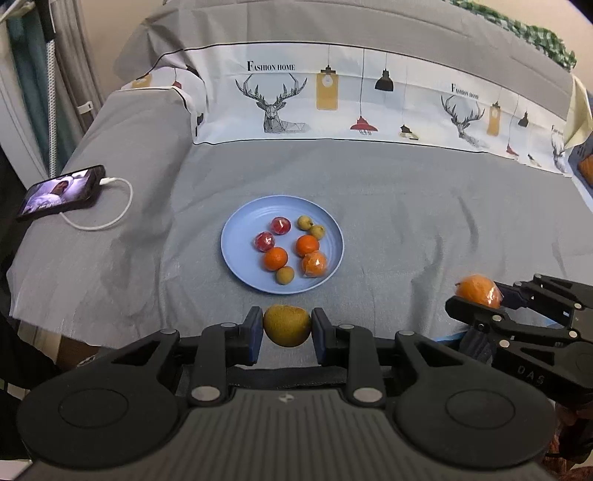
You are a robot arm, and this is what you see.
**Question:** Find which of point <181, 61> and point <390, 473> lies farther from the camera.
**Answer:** Point <181, 61>.

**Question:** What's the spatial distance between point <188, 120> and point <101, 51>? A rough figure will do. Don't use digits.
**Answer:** Sixty-five centimetres.

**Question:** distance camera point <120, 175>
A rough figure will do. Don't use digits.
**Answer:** Thirty-four centimetres.

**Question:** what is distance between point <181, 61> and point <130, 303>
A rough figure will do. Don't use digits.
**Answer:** Sixty-four centimetres.

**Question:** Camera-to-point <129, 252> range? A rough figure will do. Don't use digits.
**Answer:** Thirty-three centimetres.

